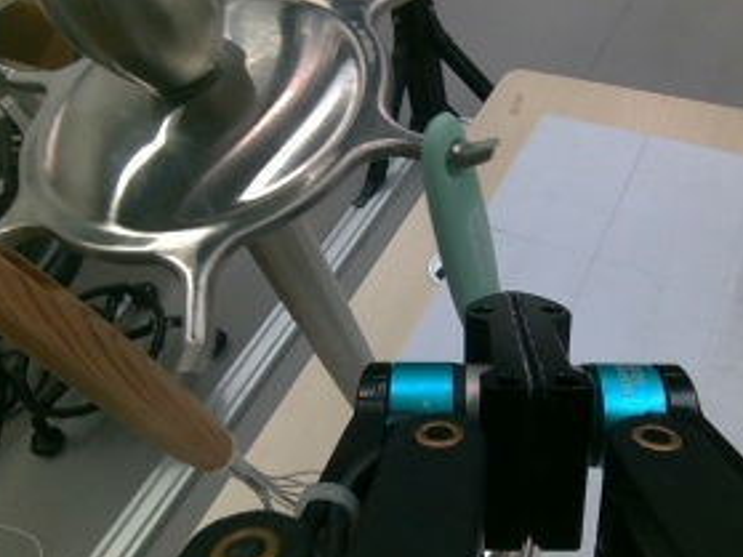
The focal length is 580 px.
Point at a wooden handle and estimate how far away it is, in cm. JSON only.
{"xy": [25, 307], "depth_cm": 12.4}
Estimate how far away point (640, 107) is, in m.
0.72
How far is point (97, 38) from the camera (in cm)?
10.3
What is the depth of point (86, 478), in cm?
119.5
